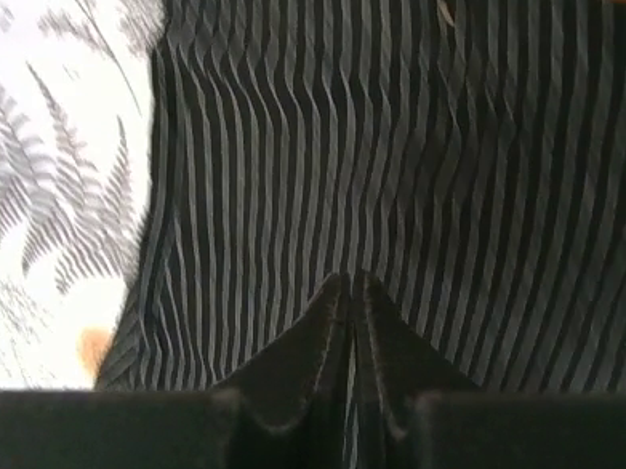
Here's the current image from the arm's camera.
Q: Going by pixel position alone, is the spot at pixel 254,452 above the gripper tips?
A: No
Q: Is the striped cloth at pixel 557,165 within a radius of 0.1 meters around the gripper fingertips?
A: Yes
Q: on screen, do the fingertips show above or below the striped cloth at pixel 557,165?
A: Below
